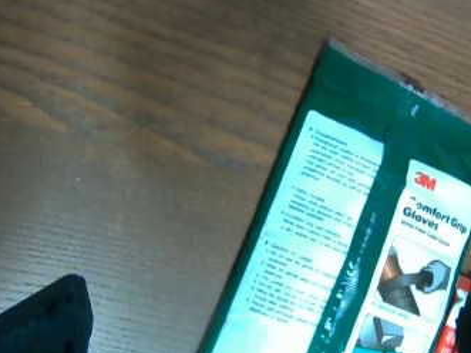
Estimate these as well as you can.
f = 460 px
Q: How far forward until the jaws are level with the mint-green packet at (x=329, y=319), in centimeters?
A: Looks like 12 centimeters.
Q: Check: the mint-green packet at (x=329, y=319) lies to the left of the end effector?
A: No.
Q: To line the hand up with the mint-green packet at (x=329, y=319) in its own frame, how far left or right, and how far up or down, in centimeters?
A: Go 3 centimeters right and 13 centimeters down.
